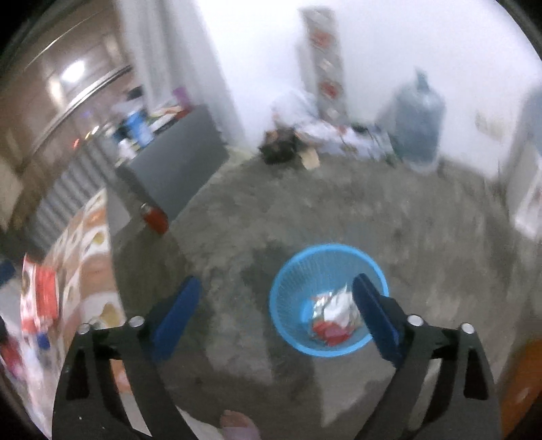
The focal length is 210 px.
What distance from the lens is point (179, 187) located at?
99.9cm

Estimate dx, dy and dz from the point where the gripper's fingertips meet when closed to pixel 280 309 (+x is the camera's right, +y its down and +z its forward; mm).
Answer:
(6, 160, 311)

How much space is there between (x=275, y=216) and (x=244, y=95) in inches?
27.55

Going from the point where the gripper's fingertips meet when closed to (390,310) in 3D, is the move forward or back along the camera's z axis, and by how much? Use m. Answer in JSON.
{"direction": "back", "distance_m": 0.049}

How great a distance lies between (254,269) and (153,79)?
4.024 ft

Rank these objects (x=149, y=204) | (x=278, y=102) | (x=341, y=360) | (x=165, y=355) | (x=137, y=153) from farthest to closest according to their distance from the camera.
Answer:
1. (x=278, y=102)
2. (x=149, y=204)
3. (x=137, y=153)
4. (x=341, y=360)
5. (x=165, y=355)

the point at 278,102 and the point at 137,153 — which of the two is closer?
the point at 137,153

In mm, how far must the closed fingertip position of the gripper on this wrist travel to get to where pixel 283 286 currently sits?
362

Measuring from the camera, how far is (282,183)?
99.5 cm

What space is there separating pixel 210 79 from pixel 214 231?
0.82 metres

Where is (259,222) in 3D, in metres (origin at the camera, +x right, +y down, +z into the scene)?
(-0.074, 0.004, 0.875)

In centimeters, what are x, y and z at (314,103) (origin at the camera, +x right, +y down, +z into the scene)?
(22.9, -71.4, 110.2)

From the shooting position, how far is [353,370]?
448 mm

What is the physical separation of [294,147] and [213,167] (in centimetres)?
48.9

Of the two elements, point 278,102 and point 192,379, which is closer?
point 192,379

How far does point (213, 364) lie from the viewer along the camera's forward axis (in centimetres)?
54.5

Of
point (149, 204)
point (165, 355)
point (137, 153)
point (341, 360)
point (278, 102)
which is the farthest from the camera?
point (278, 102)

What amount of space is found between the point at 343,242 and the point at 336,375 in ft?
1.47

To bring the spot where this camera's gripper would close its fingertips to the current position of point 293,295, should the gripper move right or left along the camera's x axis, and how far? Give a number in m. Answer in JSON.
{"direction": "right", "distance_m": 0.043}

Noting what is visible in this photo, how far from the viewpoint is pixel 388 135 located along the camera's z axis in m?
0.93

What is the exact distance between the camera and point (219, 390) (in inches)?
18.98

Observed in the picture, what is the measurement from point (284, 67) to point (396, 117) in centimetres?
73.9

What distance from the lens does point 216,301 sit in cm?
69.2

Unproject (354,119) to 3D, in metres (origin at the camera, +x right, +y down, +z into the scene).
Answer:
(0.473, -0.621, 1.099)

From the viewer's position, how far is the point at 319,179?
94.7cm

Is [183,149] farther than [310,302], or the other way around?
[183,149]

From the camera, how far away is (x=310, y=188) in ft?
3.05
